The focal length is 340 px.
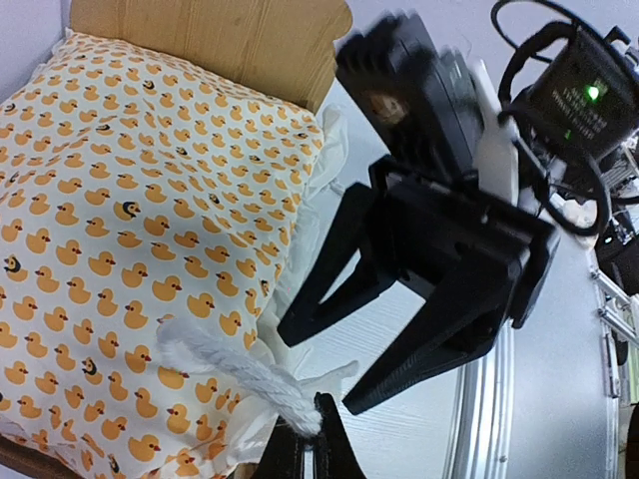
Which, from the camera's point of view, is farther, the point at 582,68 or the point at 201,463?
the point at 201,463

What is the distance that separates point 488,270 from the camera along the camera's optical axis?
11.2 cm

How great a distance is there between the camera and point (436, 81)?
0.252 feet

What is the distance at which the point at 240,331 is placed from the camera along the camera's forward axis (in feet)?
0.64

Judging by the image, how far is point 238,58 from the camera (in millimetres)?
387

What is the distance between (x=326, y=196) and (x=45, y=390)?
0.43m

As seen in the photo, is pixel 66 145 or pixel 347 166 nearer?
pixel 66 145

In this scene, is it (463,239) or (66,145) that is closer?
(463,239)

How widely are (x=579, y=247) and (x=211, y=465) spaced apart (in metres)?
1.05

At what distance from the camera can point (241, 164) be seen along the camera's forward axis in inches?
12.65

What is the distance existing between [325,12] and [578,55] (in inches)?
11.76

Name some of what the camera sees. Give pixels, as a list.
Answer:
- white rope tie [230,367]

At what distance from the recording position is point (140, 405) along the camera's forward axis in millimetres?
151

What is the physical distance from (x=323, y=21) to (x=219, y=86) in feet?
0.47

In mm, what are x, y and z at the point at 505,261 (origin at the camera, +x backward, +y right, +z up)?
(-110, 71, -10)

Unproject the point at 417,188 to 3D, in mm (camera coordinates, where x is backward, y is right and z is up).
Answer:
(-152, 50, 21)

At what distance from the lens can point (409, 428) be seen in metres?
0.37

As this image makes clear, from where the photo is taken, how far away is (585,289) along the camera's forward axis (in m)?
0.69
